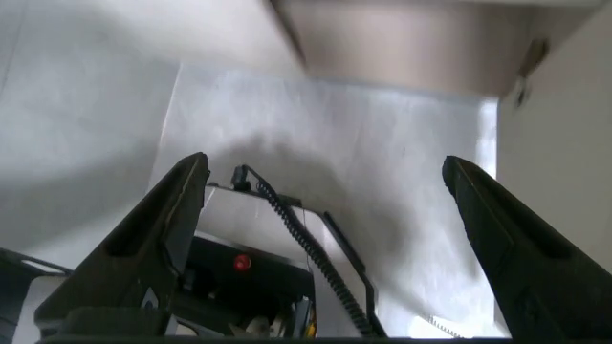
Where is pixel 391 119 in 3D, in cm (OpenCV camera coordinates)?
(20.1, -11.7, 71.8)

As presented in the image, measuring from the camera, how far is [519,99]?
46.3 cm

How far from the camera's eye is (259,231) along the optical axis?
537 millimetres

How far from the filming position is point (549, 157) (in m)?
0.359

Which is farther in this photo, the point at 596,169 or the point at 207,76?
the point at 207,76

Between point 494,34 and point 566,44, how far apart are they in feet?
0.795

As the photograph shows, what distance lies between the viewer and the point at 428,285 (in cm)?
67.0

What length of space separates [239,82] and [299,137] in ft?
0.738

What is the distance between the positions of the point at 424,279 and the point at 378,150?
30.0 cm

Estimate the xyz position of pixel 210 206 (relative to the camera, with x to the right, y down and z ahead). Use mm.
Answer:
(-170, 65, 570)

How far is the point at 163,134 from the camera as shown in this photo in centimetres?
89.0

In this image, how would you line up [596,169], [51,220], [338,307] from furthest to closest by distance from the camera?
[51,220] > [338,307] > [596,169]

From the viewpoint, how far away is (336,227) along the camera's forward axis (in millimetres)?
534

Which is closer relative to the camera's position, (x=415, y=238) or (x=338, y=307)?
(x=338, y=307)

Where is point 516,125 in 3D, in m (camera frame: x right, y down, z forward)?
(0.320, -0.068, 0.467)

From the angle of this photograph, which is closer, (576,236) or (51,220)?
(576,236)

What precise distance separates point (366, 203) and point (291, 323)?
33.0cm

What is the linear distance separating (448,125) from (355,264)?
38.6cm

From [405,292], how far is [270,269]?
338 mm

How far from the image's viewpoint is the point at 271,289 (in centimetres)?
51.4

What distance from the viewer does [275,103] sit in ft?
2.614

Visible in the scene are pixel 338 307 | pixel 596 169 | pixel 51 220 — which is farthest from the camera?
pixel 51 220

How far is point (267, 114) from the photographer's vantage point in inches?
31.62
